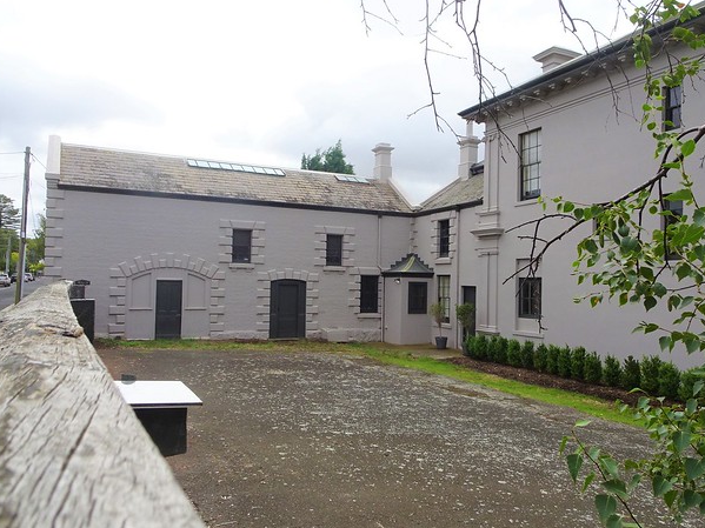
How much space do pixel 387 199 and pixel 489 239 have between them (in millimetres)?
8145

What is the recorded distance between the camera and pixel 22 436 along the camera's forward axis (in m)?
0.91

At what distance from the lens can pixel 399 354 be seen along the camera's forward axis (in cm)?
1997

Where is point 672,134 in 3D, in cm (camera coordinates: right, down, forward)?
(137, -55, 227)

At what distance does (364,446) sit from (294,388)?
4.82m

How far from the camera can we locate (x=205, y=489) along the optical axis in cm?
592

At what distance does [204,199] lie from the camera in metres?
21.5

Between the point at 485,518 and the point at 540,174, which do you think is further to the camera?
the point at 540,174

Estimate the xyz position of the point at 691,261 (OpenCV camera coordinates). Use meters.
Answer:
(1.31, -0.01, 2.05)

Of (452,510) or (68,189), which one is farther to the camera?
(68,189)

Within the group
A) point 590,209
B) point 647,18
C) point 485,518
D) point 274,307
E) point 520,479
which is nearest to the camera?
point 590,209

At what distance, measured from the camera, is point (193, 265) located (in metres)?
21.2

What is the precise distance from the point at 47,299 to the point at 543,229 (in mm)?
13876

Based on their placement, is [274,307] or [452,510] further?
[274,307]

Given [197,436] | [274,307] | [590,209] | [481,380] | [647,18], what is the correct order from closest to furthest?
[590,209] < [647,18] < [197,436] < [481,380] < [274,307]

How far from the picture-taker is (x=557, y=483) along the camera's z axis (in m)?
6.51

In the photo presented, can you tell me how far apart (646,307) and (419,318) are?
21.1 metres

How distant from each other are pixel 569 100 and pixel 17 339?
16096 mm

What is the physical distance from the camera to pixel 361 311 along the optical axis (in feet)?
79.4

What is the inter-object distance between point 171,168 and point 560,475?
787 inches

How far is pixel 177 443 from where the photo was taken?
345 cm

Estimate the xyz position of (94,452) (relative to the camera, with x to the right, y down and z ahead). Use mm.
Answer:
(-422, 308, 885)

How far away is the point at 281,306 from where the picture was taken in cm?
2293
